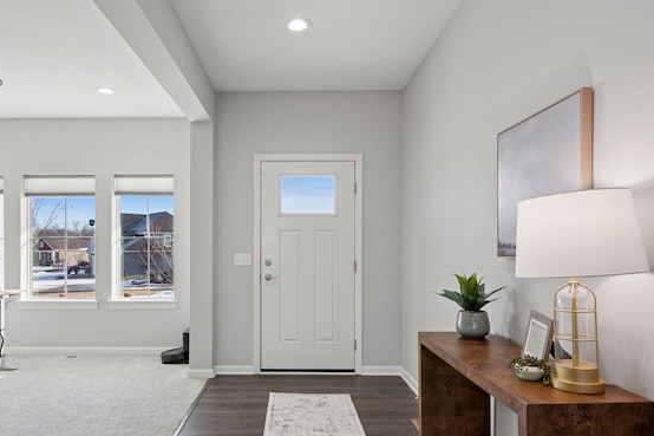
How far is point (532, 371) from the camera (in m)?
1.37
